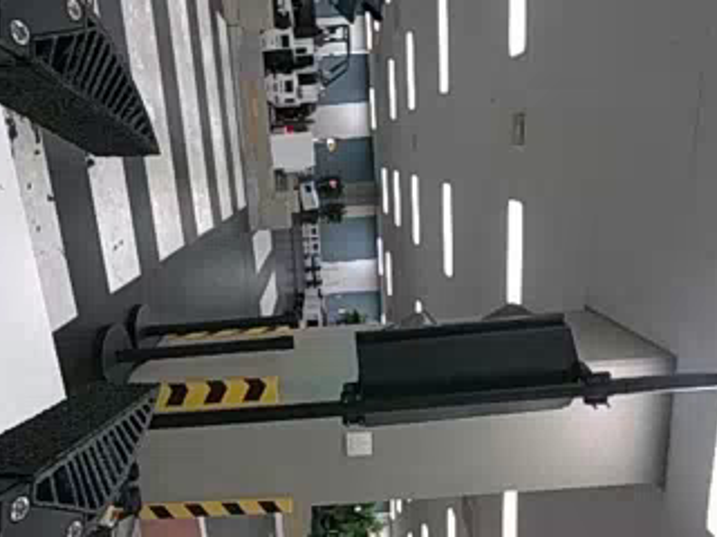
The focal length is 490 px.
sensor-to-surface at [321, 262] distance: 1314 centimeters.
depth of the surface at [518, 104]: 399 centimeters.
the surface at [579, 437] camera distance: 246 centimeters.
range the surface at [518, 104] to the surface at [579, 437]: 266 centimeters.
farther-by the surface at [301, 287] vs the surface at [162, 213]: 1002 centimeters.
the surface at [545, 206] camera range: 363 centimeters.
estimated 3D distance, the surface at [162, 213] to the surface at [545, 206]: 271 centimeters.
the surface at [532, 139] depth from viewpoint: 378 centimeters.
